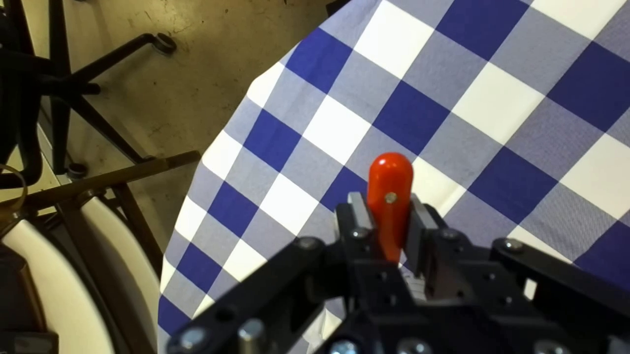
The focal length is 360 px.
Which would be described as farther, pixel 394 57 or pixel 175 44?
pixel 175 44

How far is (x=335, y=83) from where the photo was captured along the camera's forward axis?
11.63 inches

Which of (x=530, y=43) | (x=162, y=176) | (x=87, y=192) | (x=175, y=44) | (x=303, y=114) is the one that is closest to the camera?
(x=530, y=43)

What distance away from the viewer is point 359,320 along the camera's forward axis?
0.092 m

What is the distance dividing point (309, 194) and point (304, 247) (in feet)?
0.681

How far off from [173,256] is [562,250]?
367 mm

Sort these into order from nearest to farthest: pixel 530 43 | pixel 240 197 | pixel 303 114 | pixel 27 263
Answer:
1. pixel 530 43
2. pixel 303 114
3. pixel 240 197
4. pixel 27 263

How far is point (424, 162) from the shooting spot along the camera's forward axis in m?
0.283

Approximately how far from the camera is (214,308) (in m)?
0.091

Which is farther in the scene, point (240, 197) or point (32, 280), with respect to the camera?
point (32, 280)

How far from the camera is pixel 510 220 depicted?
27.0cm

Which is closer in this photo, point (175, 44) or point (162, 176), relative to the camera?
point (175, 44)

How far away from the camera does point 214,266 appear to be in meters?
0.383

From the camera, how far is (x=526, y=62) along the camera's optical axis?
24.7 centimetres

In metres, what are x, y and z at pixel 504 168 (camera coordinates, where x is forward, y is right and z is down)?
(0.265, 0.139, -0.006)

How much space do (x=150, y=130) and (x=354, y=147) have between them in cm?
118.1

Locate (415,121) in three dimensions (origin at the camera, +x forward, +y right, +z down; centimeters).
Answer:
(27.9, 7.8, -4.3)

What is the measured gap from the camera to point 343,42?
287mm

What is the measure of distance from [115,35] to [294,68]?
124.0 centimetres

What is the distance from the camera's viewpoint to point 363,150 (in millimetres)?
299

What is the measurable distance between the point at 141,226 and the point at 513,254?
0.986 m

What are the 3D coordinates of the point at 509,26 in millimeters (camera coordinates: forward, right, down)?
(246, 133, -103)

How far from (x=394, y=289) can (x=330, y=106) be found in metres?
0.226
